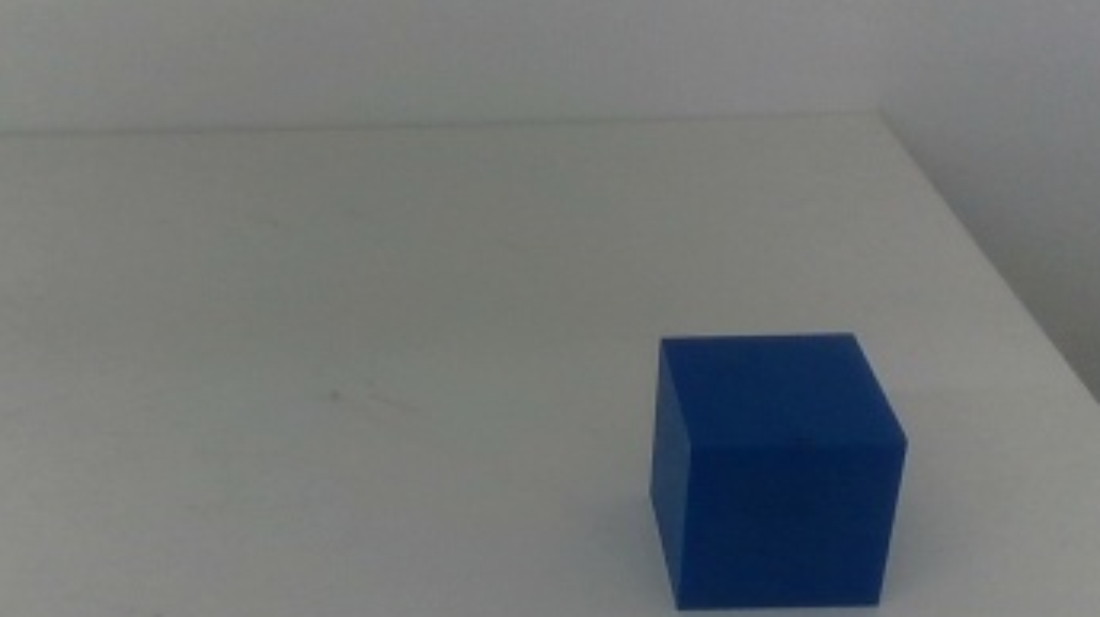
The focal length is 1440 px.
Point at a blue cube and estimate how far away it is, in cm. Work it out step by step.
Pixel: (775, 471)
Endpoints: (780, 337), (780, 605)
Span in pixels = 605 - 337 = 268 px
Real span ≈ 6.9 cm
Depth = focal length * real span / span in pixels = 1440 * 6.9 / 268 = 37.1 cm
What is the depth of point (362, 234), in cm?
54.9
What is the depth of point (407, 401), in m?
0.450
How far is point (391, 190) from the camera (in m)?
0.585
